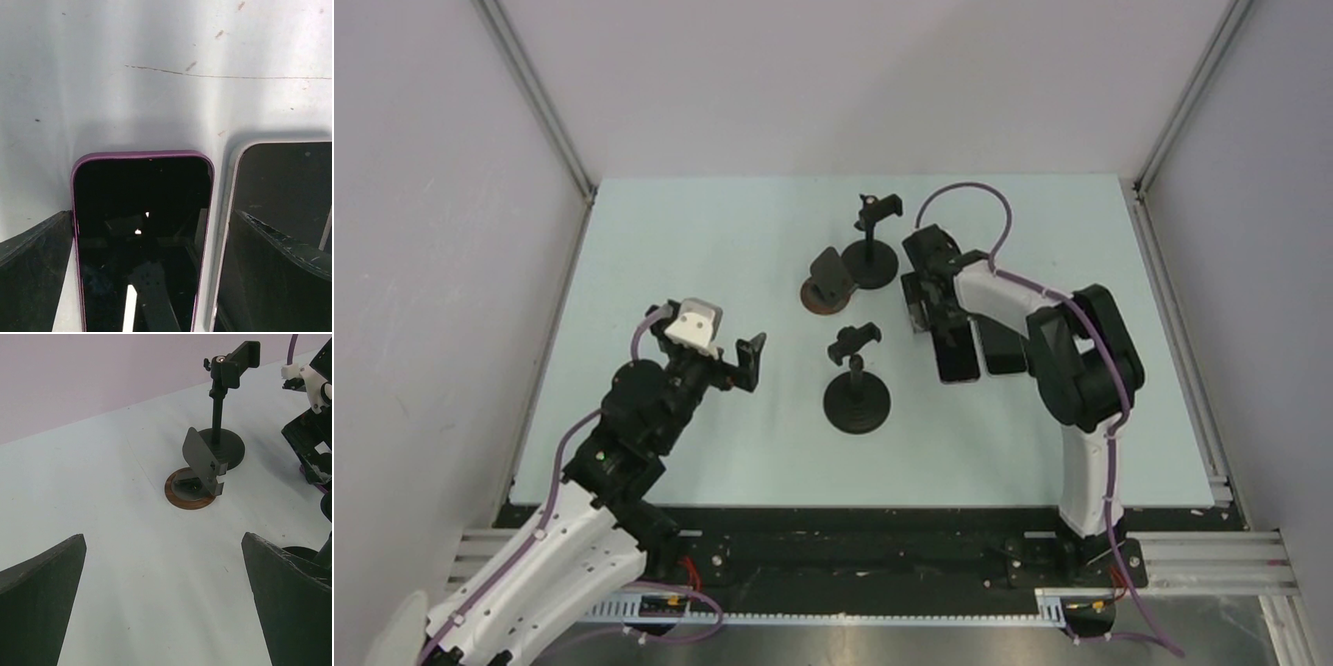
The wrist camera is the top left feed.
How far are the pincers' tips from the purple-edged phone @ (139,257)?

0.030 meters.

